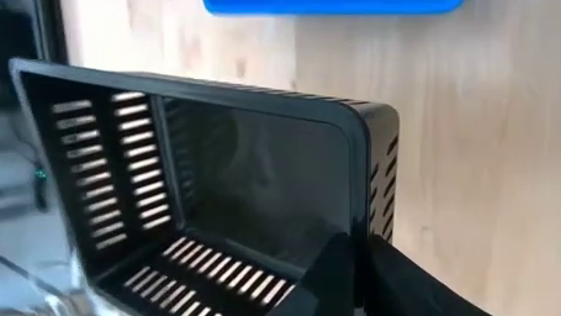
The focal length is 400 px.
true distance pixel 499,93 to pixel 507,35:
0.03 m
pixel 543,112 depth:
0.20 m
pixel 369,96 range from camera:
0.26 m
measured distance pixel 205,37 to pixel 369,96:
0.15 m
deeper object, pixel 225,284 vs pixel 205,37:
pixel 205,37
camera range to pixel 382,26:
0.25 m
